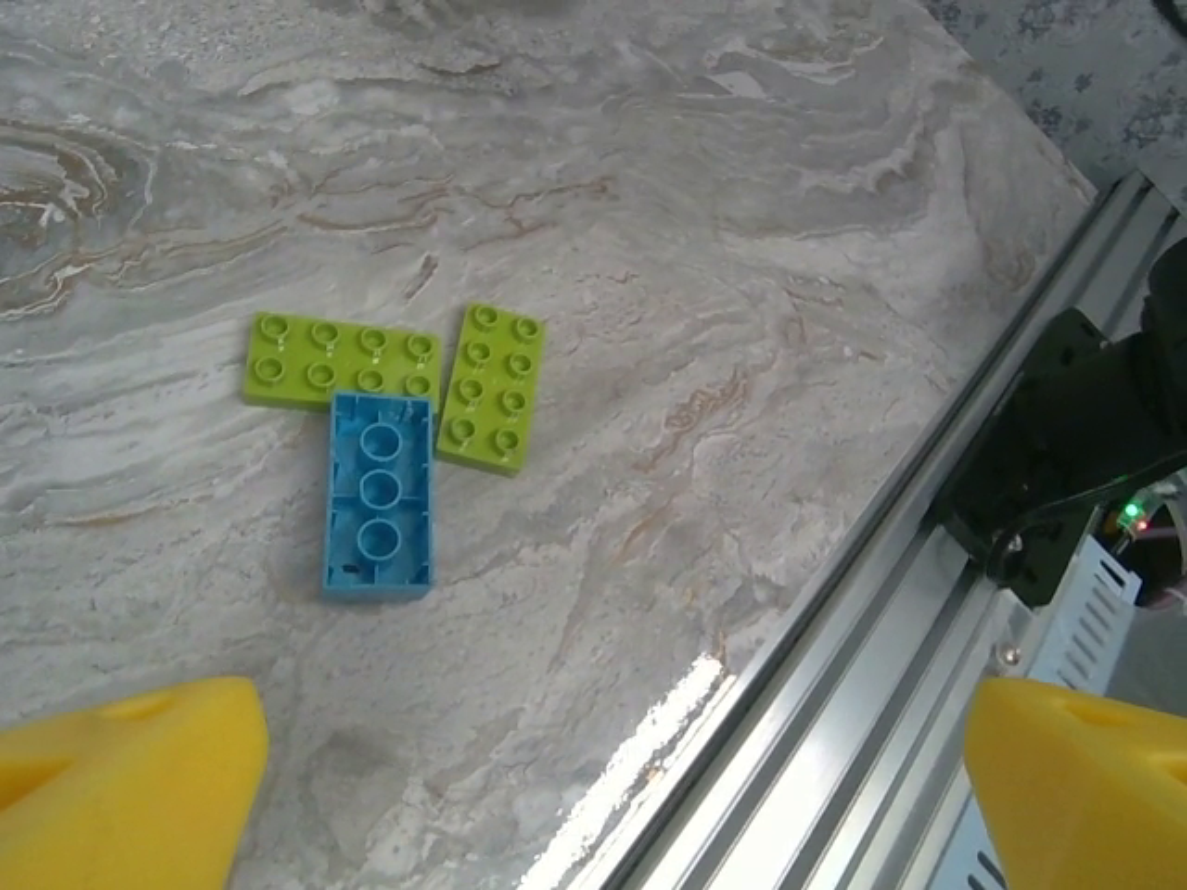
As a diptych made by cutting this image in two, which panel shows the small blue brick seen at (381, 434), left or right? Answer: left
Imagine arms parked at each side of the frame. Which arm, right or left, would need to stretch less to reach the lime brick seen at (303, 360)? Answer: left
